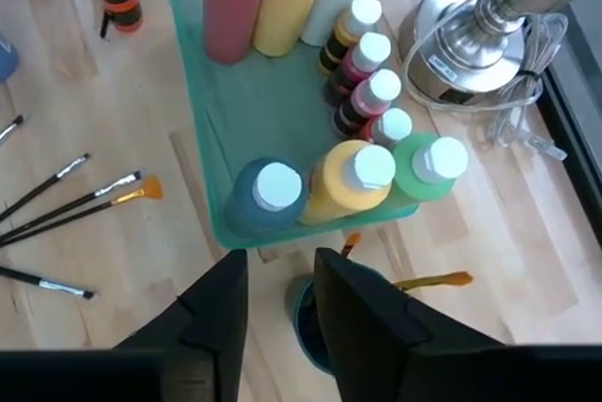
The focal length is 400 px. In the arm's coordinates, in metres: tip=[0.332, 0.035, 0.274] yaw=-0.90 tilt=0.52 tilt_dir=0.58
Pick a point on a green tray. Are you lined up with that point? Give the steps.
Green tray: pixel (260, 110)
Spot straight below the gripper: (248, 264)
Offset right in the picture ≈ 0.012 m
Offset up in the picture ≈ 0.159 m
Picture right, in the arm's axes = (cos(yaw), sin(yaw)) = (cos(-0.90), sin(-0.90)) = (0.622, -0.783)
Picture up, in the arm's axes = (-sin(yaw), cos(yaw)) = (0.783, 0.622)
Move = offset right × picture right + offset up × picture up = 0.012 × (0.622, -0.783) + 0.159 × (0.783, 0.622) = (0.132, 0.090) m
Goal = tip + move = (0.332, 0.035) + (0.132, 0.090) = (0.464, 0.125) m
Distance to move = √(0.132² + 0.090²) = 0.160 m
Lined up (within 0.02 m)? 0.160 ≥ 0.02, so no
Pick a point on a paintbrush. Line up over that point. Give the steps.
Paintbrush: pixel (149, 191)
Spot straight below the gripper: (248, 264)
Offset right in the picture ≈ -0.097 m
Offset up in the picture ≈ 0.071 m
Picture right, in the arm's axes = (cos(yaw), sin(yaw)) = (cos(-0.90), sin(-0.90)) = (0.622, -0.783)
Picture up, in the arm's axes = (-sin(yaw), cos(yaw)) = (0.783, 0.622)
Move = offset right × picture right + offset up × picture up = -0.097 × (0.622, -0.783) + 0.071 × (0.783, 0.622) = (-0.005, 0.120) m
Goal = tip + move = (0.332, 0.035) + (-0.005, 0.120) = (0.327, 0.155) m
Distance to move = √((-0.005)² + 0.120²) = 0.120 m
Lined up before moving (within 0.02 m)? 0.120 ≥ 0.02, so no
